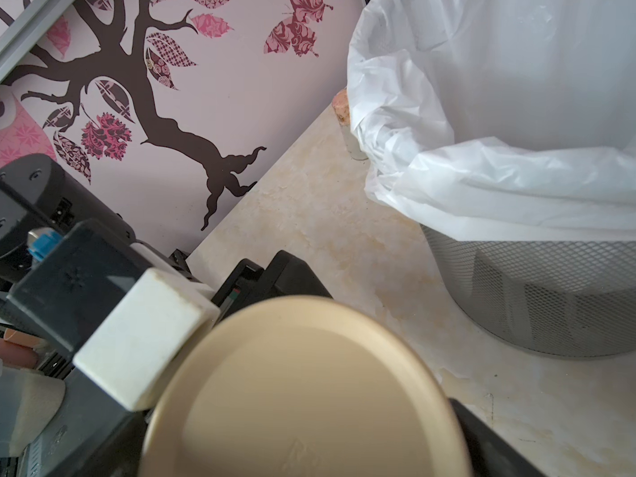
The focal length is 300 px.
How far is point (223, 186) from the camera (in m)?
0.743
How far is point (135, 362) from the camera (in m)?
0.079
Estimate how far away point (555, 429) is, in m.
0.278
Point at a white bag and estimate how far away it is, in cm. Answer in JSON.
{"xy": [541, 109], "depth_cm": 27.3}
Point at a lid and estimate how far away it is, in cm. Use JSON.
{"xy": [306, 428], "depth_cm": 7.4}
